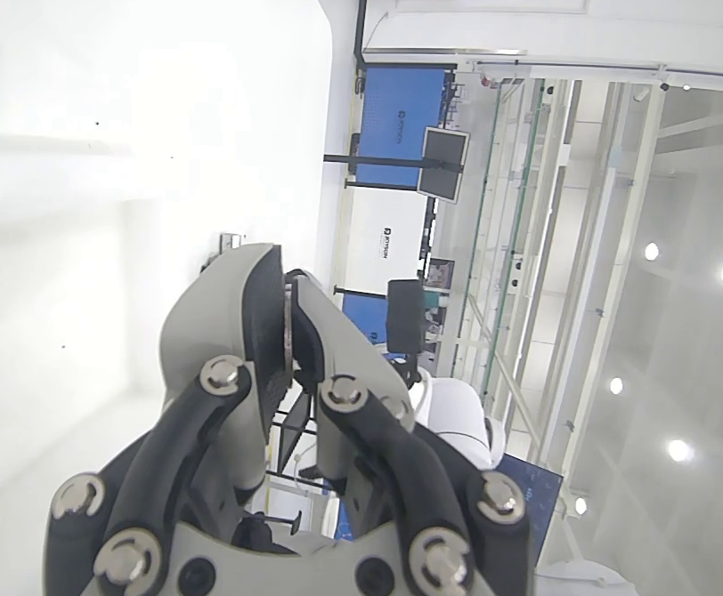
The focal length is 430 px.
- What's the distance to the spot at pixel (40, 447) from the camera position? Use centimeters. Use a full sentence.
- Looking through the camera, the spot at pixel (40, 447) is about 19.2 centimeters away.
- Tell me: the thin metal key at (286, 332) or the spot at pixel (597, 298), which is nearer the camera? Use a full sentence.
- Of the thin metal key at (286, 332) and the spot at pixel (597, 298), nearest the camera position is the thin metal key at (286, 332).
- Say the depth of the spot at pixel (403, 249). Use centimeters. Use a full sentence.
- The spot at pixel (403, 249) appears at a camera distance of 446.3 centimeters.
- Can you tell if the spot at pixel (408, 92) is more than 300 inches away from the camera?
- no
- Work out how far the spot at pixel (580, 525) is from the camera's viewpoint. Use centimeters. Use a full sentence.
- The camera is separated from the spot at pixel (580, 525) by 550.1 centimeters.
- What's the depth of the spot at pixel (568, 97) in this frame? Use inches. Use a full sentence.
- The spot at pixel (568, 97) appears at a camera distance of 189.1 inches.
